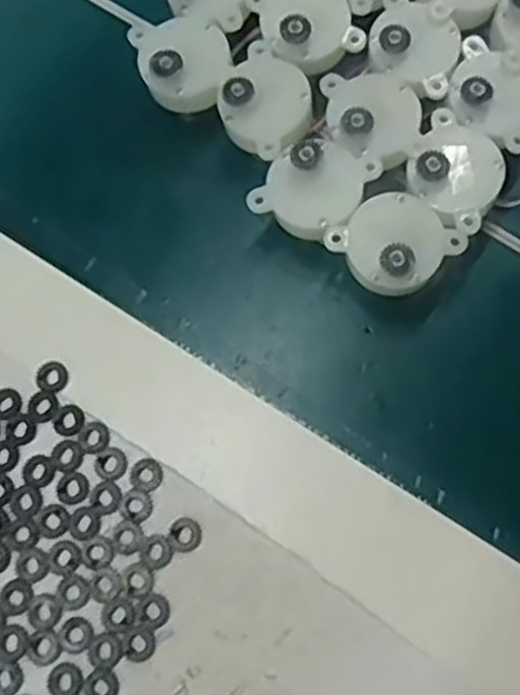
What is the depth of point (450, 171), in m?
0.26
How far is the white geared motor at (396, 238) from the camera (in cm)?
27.2
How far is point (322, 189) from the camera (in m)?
0.26
